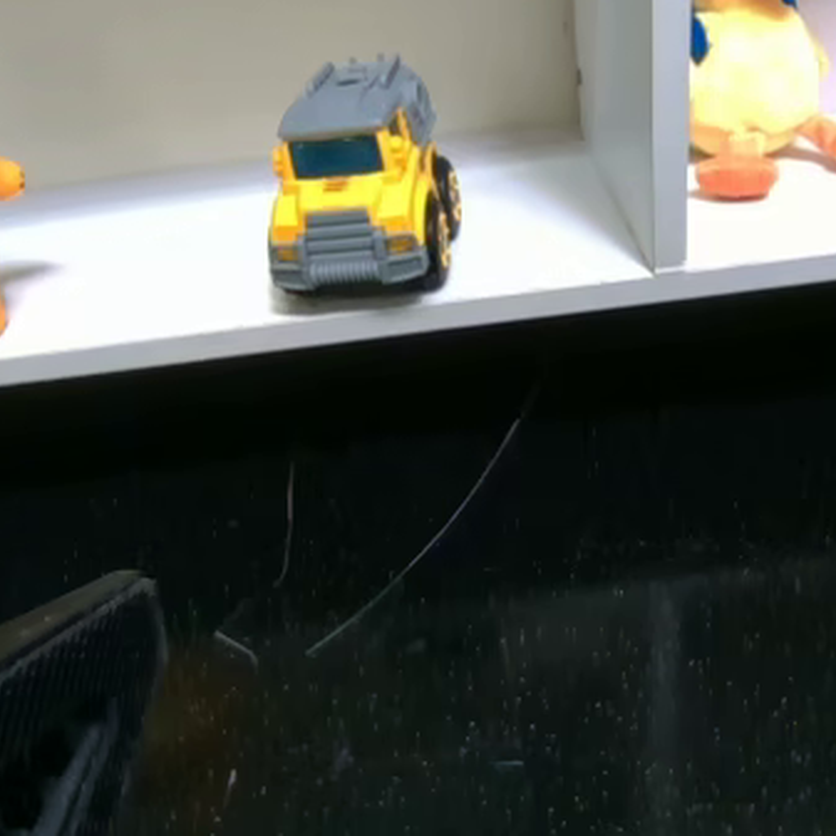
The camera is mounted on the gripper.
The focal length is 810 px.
Shove the yellow plush duck at pixel 760,63 toward the yellow truck at pixel 363,229: does it go left or right in this picture? Answer in JSON. Answer: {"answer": "left"}
Which way would a fan aimed from the yellow truck at pixel 363,229 at the yellow plush duck at pixel 760,63 push the air, right or left as seen by the camera? Answer in JSON. Answer: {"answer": "right"}
Scanning upward from the bottom edge of the image, which of the yellow plush duck at pixel 760,63 or the yellow truck at pixel 363,229 do you hit first? Answer in JSON. Answer: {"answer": "the yellow truck"}
